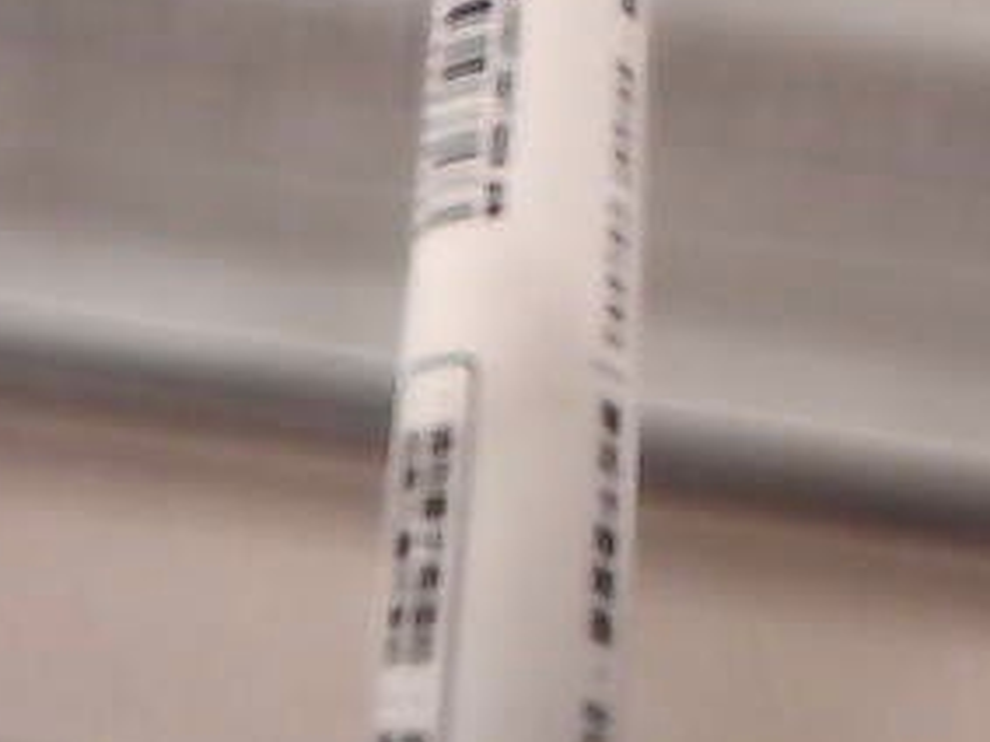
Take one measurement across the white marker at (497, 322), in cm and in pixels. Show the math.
Real span: about 1.4 cm
Endpoints: (404, 317), (638, 331)
Apparent span = sqrt((638 - 404)^2 + (331 - 317)^2) = 234 px
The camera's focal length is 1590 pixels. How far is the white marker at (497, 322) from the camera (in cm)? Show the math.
Distance from the camera = focal length * real span / apparent span = 1590 * 1.4 / 234 = 9.5 cm
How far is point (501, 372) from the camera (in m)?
0.090
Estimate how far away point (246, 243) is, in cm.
17.2
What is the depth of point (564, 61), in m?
0.098
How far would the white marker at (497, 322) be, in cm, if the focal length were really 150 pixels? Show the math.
Distance from the camera = focal length * real span / apparent span = 150 * 1.4 / 234 = 0.9 cm
